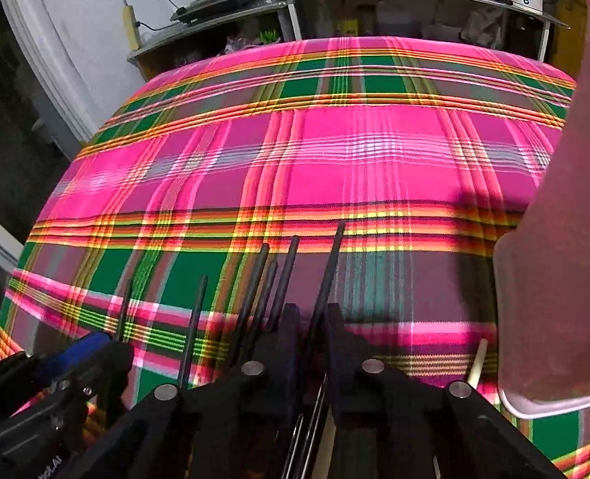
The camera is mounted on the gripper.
**From the point at [237, 166], how far is the pale wooden stick @ [477, 363]?**
about 7.5 in

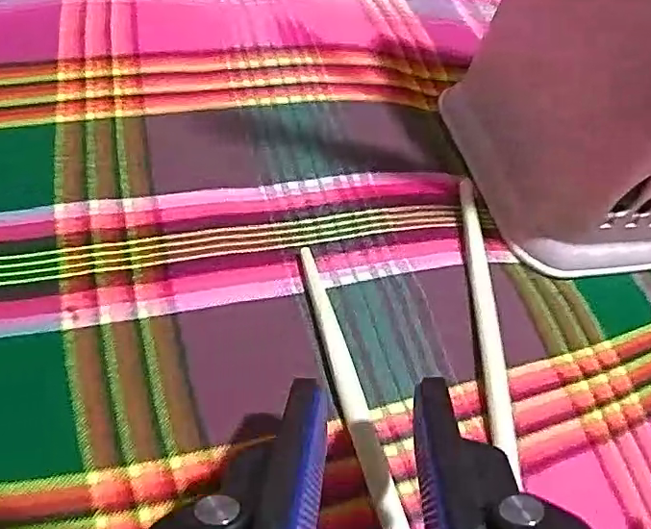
**From the pink utensil basket @ [633, 111], how far is the point at [310, 452]?**
about 5.0 in

